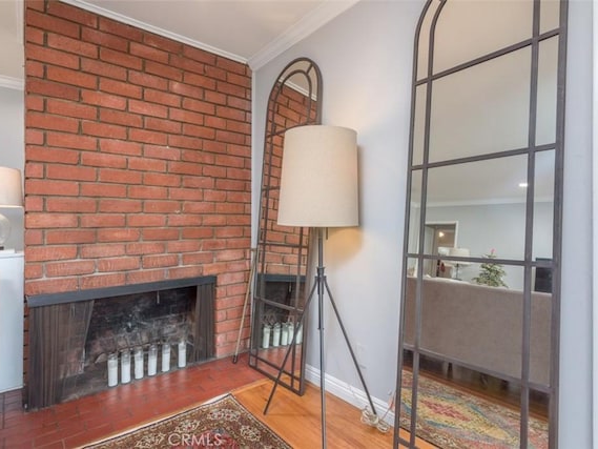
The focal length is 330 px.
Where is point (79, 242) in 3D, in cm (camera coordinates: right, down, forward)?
(-142, 12, 217)

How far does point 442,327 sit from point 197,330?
6.23 feet

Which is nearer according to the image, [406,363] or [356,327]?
[406,363]

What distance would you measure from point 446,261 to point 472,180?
39 cm

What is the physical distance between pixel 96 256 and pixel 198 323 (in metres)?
0.91

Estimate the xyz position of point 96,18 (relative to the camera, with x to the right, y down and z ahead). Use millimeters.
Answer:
(-1341, -1364, 2225)

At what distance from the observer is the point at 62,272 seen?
6.95 ft

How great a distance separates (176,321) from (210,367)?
1.53 ft

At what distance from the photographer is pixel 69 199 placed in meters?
2.14

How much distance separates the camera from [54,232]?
2092 millimetres

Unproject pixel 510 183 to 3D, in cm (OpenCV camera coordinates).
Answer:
(88, -17, 138)

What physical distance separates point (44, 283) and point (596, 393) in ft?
9.03

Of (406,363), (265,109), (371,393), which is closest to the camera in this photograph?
(406,363)

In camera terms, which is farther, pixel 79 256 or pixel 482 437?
pixel 79 256

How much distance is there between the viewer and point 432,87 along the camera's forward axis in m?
1.63

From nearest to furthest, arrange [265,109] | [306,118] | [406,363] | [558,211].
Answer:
1. [558,211]
2. [406,363]
3. [306,118]
4. [265,109]

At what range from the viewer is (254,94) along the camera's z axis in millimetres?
2932

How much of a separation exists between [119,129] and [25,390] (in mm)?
1715

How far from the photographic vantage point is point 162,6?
86.7 inches

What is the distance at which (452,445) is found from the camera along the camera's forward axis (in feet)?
5.02

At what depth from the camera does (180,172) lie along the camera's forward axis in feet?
8.41

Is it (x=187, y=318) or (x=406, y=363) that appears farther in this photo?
(x=187, y=318)

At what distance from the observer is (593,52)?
118cm
